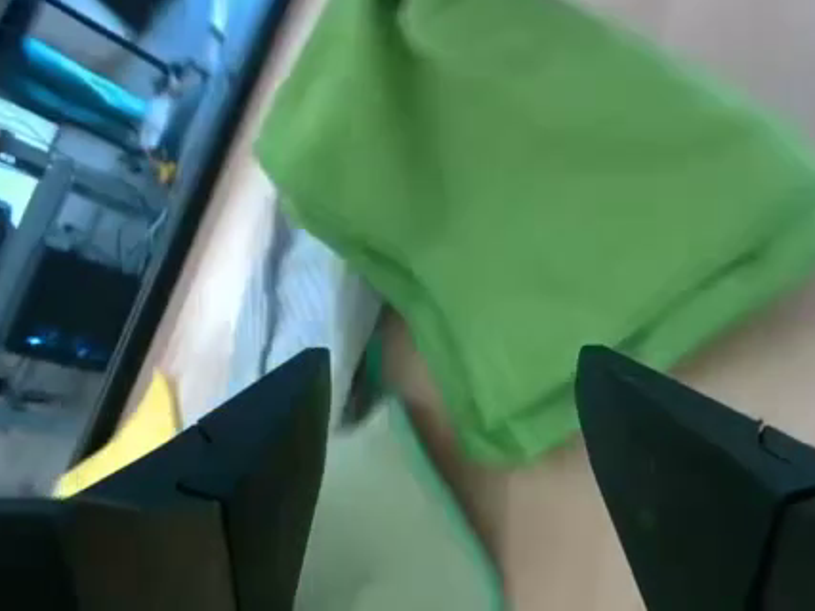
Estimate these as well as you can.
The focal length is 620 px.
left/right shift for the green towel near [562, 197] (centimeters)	right by 5.3
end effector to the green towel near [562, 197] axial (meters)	0.122
